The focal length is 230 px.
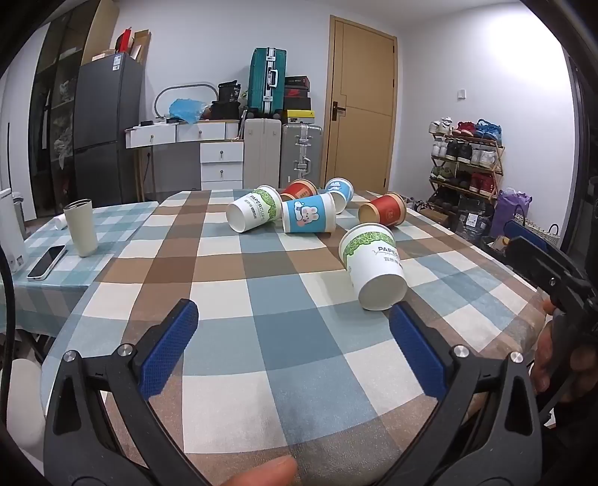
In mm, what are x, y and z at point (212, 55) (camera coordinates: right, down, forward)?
(-792, -1737, 1624)

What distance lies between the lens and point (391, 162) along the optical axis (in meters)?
2.664

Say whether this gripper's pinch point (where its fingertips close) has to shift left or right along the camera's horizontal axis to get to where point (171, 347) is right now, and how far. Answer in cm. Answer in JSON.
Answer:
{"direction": "left", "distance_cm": 5.3}

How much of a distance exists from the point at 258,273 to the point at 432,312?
0.711ft

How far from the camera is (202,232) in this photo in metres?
0.381

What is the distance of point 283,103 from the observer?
1754 millimetres

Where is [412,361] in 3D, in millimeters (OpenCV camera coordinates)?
(52, 55, 80)

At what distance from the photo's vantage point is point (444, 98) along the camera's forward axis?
1.678 metres

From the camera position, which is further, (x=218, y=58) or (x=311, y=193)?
(x=218, y=58)

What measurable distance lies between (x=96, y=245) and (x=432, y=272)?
729 mm

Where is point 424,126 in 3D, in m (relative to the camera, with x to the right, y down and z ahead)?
(1.466, -1.213, 2.056)

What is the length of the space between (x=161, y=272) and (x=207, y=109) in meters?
1.836

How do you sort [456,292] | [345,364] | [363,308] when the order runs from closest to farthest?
[345,364]
[363,308]
[456,292]

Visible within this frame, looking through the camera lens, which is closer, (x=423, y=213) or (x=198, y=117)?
(x=198, y=117)

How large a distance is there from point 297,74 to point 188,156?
1376 mm

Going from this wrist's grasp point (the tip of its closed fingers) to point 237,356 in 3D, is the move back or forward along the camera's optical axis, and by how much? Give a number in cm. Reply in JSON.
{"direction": "forward", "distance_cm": 3.4}

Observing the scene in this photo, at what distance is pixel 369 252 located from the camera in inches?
9.05

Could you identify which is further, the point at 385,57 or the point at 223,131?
the point at 385,57

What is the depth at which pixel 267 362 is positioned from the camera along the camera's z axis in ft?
0.534

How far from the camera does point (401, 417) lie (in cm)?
11.2

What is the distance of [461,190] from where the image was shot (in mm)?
1472

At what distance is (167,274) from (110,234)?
46.8 centimetres

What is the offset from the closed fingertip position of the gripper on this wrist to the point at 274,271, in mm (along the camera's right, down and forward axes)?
(-23, 11, 158)

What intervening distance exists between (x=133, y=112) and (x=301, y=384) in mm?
2358

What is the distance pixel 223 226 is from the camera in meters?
0.411

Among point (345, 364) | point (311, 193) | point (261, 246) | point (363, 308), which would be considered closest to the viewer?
point (345, 364)

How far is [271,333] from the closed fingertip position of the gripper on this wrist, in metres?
0.085
